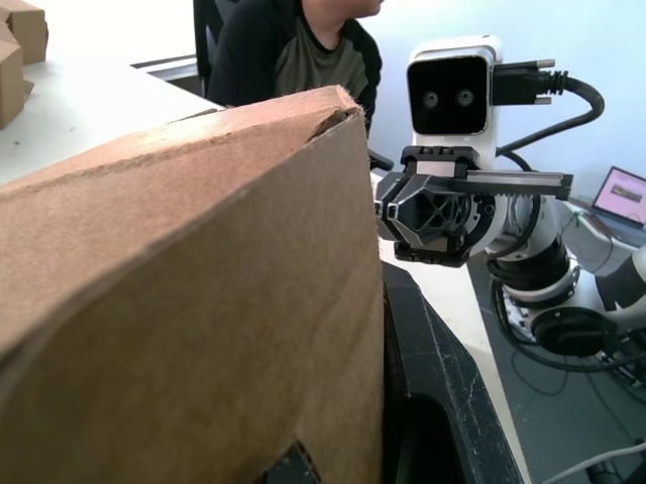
**Question:** Which is nearest the camera out of the cardboard near (203, 281) and the surface at (516, 275)?
**Answer:** the cardboard near (203, 281)

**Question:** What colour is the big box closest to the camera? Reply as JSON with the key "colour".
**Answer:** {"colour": "brown"}

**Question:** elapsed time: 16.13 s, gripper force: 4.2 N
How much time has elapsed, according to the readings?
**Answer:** The elapsed time is 16.13 s.

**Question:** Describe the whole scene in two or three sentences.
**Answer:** A large brown cardboard box fills much of the foreground, close to the camera. To the right is a white and black robot arm with a camera and a gripper, with cables running around it. Behind them are a white table with more cardboard on it, a seated person in a dark top, and a laptop near a pale wall.

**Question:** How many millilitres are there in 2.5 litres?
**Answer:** There are 2,500 millilitres in 2.5 litres.

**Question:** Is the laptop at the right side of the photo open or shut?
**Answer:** Open, with its screen lit

